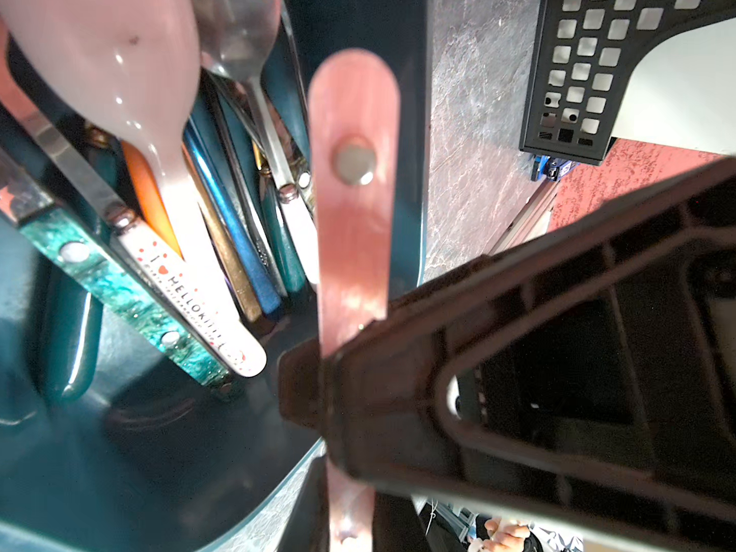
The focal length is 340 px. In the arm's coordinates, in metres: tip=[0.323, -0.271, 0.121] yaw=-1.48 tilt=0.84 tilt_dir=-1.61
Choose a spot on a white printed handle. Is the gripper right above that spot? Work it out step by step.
White printed handle: at (222, 333)
Going straight down, the gripper lands at: (212, 338)
Error right in the image ~ 0.004 m
Error up in the image ~ 0.001 m
Image right, in the arm's axes = (cos(yaw), sin(yaw)) = (cos(-1.48), sin(-1.48)) = (0.091, -0.996)
Image up, in the arm's axes = (-sin(yaw), cos(yaw)) = (0.996, 0.091)
Move = error right * image right + error up * image up = 0.004 * (0.091, -0.996) + 0.001 * (0.996, 0.091) = (0.001, -0.004) m
Goal = tip + move = (0.323, -0.271) + (0.001, -0.004) = (0.324, -0.275) m
Length of the move = sqrt(0.001**2 + (-0.004)**2) = 0.004 m
Lined up (within 0.02 m)? 0.004 < 0.02, so yes
